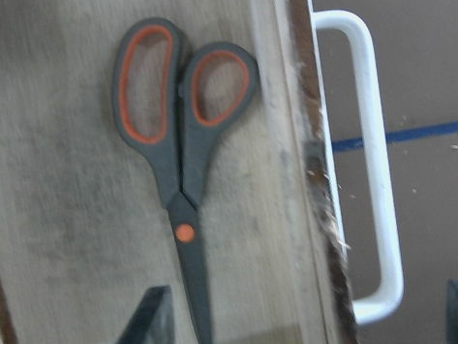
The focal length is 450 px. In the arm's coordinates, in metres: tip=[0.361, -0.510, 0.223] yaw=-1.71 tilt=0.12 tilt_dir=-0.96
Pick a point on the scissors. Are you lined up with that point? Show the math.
Scissors: at (177, 152)
Going straight down, the gripper lands at: (285, 243)
Gap right in the picture ~ -0.057 m
Gap up in the picture ~ 0.047 m
Picture right, in the arm's axes = (cos(yaw), sin(yaw)) = (cos(-1.71), sin(-1.71)) = (-0.139, -0.990)
Picture up, in the arm's axes = (-sin(yaw), cos(yaw)) = (0.990, -0.139)
Move = gap right * picture right + gap up * picture up = -0.057 * (-0.139, -0.990) + 0.047 * (0.990, -0.139) = (0.054, 0.050) m
Target = tip + move = (0.361, -0.510) + (0.054, 0.050) = (0.415, -0.460) m
Distance to move = sqrt(0.054**2 + 0.050**2) = 0.074 m
Lined up (within 0.02 m)? 0.074 >= 0.02, so no
